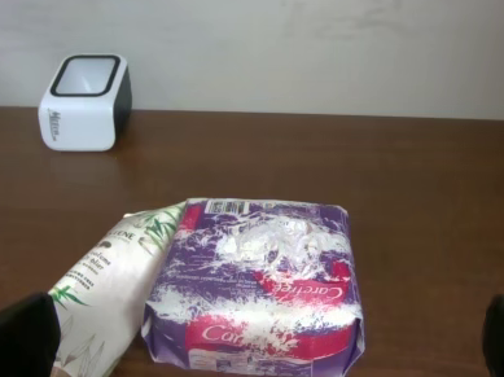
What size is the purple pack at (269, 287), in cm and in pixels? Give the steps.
Physical size ≈ 12.1 cm
Opposite edges: (156, 282), (357, 292)
Apparent size = √((357 - 156)² + (292 - 282)²) = 201 px
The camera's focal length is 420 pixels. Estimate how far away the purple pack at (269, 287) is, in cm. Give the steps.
Distance from the camera = focal length × physical size / apparent size = 420 × 12.1 / 201 = 25.3 cm
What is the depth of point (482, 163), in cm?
50.8
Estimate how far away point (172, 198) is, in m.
0.436
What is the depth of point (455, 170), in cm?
49.5
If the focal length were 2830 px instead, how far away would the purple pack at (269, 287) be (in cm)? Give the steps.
Distance from the camera = focal length × physical size / apparent size = 2830 × 12.1 / 201 = 170.4 cm
